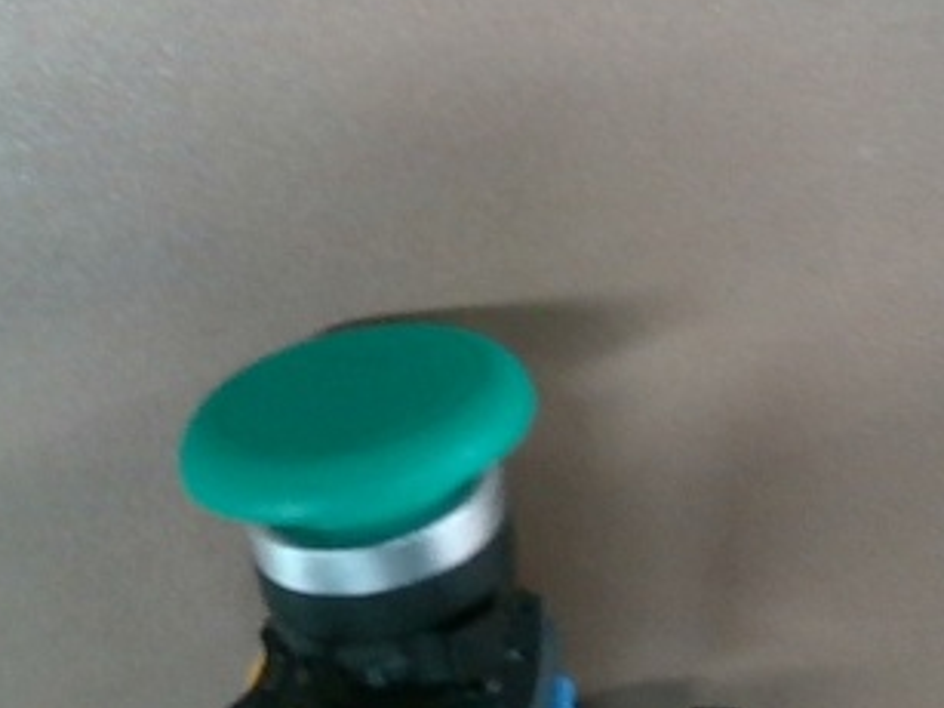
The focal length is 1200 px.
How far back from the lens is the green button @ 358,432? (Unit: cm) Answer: Approx. 12.3cm
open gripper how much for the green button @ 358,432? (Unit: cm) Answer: Approx. 3.7cm
